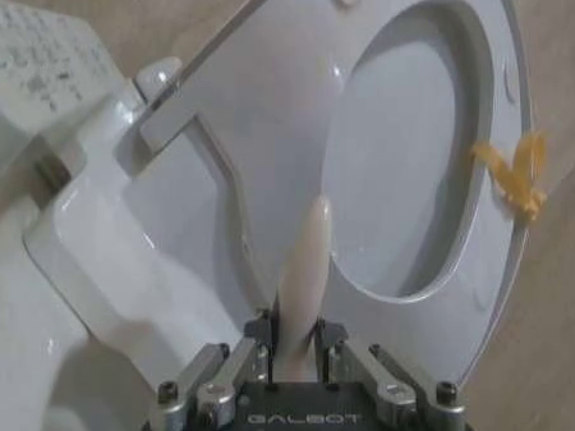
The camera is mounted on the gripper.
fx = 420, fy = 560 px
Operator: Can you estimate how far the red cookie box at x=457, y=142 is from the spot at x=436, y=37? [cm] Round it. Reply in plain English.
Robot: I can't find the red cookie box in this picture.
